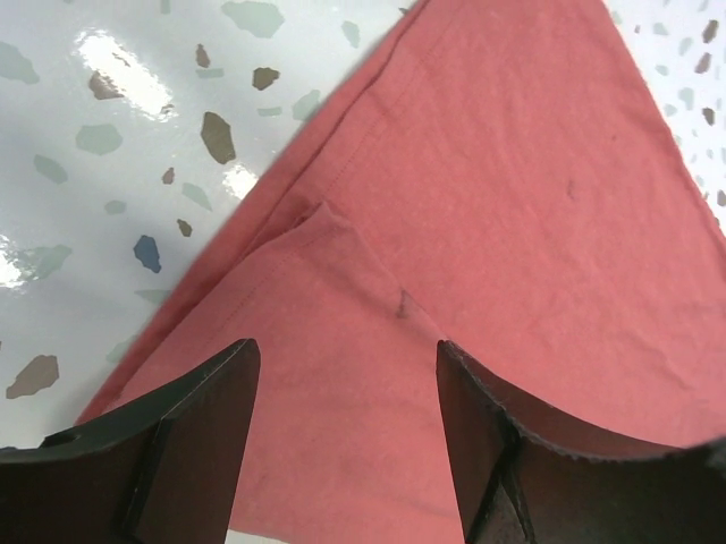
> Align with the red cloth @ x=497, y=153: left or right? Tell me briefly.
The side of the gripper that the red cloth @ x=497, y=153 is on is the right.
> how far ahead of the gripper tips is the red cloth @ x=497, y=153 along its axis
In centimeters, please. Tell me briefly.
Looking down the gripper's axis, the fingertips are behind the red cloth @ x=497, y=153 by 14.0 centimeters.
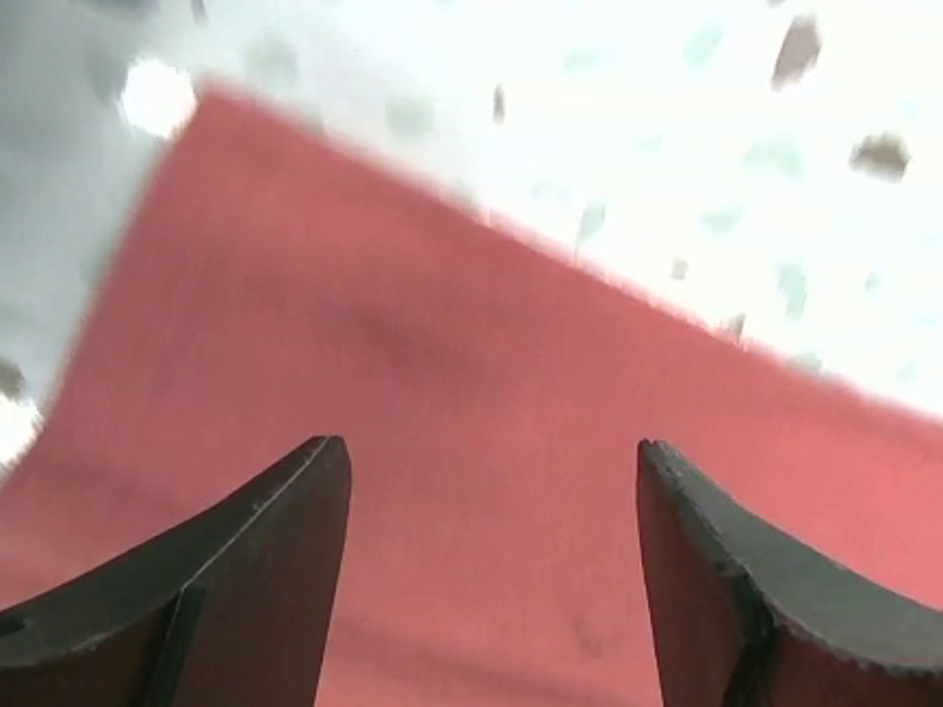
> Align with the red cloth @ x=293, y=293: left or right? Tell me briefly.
The side of the gripper that the red cloth @ x=293, y=293 is on is the left.
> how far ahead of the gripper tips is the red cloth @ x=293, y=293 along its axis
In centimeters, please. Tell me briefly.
Looking down the gripper's axis, the fingertips are behind the red cloth @ x=293, y=293 by 5.8 centimeters.
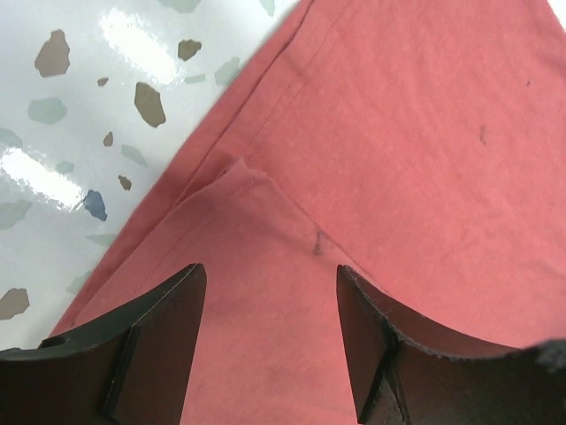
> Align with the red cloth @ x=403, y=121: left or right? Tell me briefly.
The side of the gripper that the red cloth @ x=403, y=121 is on is the right.
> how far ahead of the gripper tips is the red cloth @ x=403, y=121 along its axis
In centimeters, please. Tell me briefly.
Looking down the gripper's axis, the fingertips are behind the red cloth @ x=403, y=121 by 10.8 centimeters.
